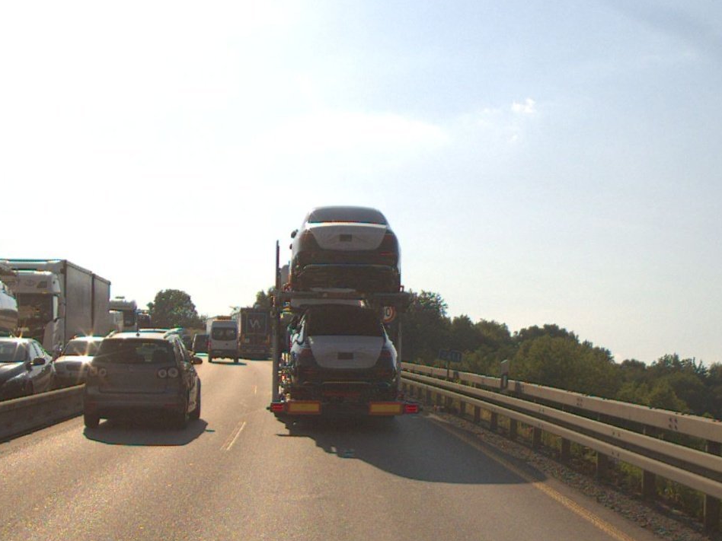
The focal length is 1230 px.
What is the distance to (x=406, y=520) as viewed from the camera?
10.5 metres

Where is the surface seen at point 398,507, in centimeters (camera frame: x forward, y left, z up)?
(1133, -35, -210)

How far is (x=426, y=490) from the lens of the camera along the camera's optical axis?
500 inches

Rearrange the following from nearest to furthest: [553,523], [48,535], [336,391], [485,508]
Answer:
[48,535]
[553,523]
[485,508]
[336,391]

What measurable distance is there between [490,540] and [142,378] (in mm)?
11048

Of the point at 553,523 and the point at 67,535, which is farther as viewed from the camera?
the point at 553,523

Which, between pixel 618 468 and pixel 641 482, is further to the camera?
pixel 618 468

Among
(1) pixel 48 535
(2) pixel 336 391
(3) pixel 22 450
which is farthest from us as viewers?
(2) pixel 336 391

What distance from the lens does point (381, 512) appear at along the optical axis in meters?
11.2

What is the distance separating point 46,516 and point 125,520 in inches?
26.3

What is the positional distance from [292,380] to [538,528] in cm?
1174

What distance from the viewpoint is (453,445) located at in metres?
18.3

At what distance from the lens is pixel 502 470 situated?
14.8 meters

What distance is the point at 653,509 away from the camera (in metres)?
11.5

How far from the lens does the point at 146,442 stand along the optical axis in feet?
59.0

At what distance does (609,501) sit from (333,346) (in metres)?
8.70

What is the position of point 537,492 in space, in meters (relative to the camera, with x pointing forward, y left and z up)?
(12.64, -1.83, -2.19)

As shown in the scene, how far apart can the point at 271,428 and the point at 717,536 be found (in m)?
11.9

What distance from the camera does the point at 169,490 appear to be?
12.5 m

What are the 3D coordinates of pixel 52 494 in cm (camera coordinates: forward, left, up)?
(1196, 302, -209)

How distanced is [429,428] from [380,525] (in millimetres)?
11437

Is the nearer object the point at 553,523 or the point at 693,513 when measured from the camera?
the point at 553,523

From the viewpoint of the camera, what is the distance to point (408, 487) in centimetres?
1293
